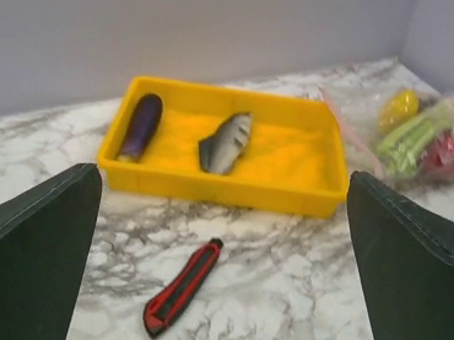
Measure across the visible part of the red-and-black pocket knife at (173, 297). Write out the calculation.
Real span ~ 14.4 cm
Edge pixels: (145, 328), (221, 247)
Span in the image = sqrt((221 - 145)**2 + (328 - 247)**2) = 111 px
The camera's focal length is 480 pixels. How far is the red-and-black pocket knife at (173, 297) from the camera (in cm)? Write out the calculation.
Depth = focal length * real span / span in the image = 480 * 14.4 / 111 = 62.3 cm
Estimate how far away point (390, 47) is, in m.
1.202
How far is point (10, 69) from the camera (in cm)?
80.3
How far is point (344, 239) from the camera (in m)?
0.706
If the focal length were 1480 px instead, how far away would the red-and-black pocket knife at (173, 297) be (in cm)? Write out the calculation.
Depth = focal length * real span / span in the image = 1480 * 14.4 / 111 = 192.0 cm
